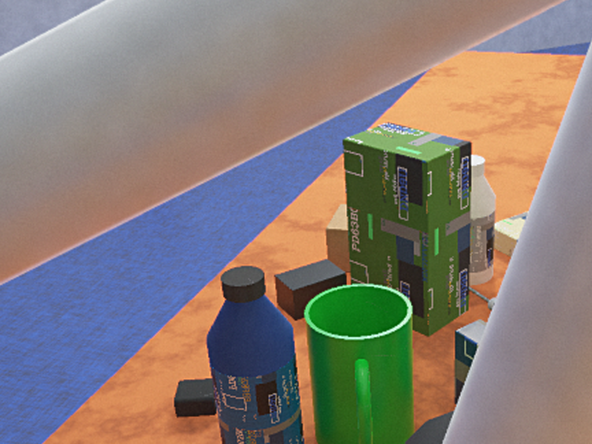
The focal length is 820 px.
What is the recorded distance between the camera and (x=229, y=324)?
1.860ft

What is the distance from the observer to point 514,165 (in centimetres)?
115.5

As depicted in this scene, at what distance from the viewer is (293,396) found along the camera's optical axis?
1.951ft

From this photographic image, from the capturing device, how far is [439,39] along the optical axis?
0.755 feet

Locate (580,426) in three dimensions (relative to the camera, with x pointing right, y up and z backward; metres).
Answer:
(0.108, -0.078, -0.298)

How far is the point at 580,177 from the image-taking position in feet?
0.88

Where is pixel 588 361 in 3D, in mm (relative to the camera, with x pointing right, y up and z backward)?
(105, -50, -283)

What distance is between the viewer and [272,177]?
9.464ft

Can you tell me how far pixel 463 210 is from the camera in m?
0.75

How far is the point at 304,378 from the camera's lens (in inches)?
28.36

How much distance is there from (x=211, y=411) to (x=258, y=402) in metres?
0.12

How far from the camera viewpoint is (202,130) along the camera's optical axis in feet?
0.77

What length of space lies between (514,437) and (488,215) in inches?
21.06

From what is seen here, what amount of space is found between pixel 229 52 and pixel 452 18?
0.202 feet

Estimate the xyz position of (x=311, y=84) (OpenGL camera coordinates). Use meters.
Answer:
(0.005, 0.038, -0.230)
